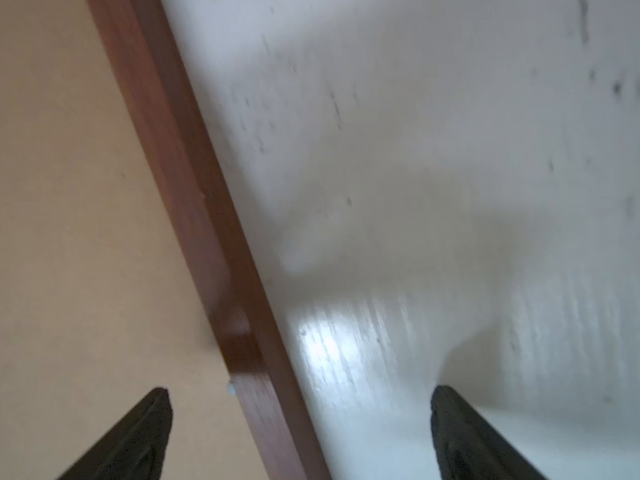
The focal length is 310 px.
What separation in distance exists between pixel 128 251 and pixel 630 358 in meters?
0.163

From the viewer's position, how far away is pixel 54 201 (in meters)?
0.119

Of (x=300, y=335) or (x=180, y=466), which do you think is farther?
(x=180, y=466)

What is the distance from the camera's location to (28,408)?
0.493ft

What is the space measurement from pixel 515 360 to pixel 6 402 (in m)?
0.234

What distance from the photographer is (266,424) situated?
0.104 m

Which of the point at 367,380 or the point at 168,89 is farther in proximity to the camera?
the point at 367,380

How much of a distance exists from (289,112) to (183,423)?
0.412 feet

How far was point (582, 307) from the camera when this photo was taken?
89 mm

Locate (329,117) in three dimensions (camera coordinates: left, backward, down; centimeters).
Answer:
(-0.3, -9.0, -3.4)

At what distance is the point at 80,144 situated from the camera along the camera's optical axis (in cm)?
11.0

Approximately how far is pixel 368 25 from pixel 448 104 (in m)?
0.030

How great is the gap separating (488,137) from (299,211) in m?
0.055

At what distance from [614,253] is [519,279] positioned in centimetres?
2.2

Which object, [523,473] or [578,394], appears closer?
[523,473]

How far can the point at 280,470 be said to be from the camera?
10.7cm

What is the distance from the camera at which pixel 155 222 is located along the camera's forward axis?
0.111 meters

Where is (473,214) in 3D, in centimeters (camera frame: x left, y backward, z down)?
(-4.2, -8.9, -0.7)

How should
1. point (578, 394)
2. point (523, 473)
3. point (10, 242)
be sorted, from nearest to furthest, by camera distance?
point (523, 473) < point (578, 394) < point (10, 242)

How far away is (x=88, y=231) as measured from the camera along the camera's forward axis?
11.9 cm

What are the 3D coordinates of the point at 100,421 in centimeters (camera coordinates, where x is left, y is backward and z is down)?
(10.4, -14.1, 8.0)

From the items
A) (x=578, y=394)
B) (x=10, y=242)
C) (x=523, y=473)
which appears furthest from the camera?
(x=10, y=242)

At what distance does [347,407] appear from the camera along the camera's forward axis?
0.111 m
